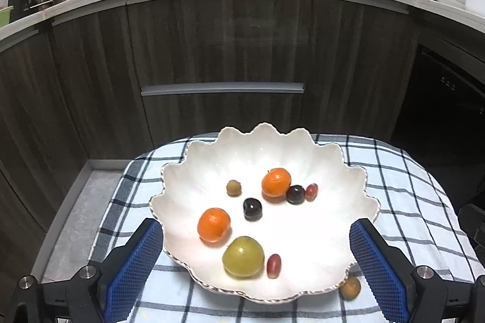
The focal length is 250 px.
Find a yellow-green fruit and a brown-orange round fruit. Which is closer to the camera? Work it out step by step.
Yellow-green fruit: pixel (244, 256), depth ≈ 25.1 cm
Brown-orange round fruit: pixel (214, 221), depth ≈ 28.8 cm
Compare the depths: 25.1 < 28.8
Closer: yellow-green fruit
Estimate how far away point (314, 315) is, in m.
0.237
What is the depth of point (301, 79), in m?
0.823
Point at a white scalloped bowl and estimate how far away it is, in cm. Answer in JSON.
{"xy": [309, 234], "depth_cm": 32.1}
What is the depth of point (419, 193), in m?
0.373
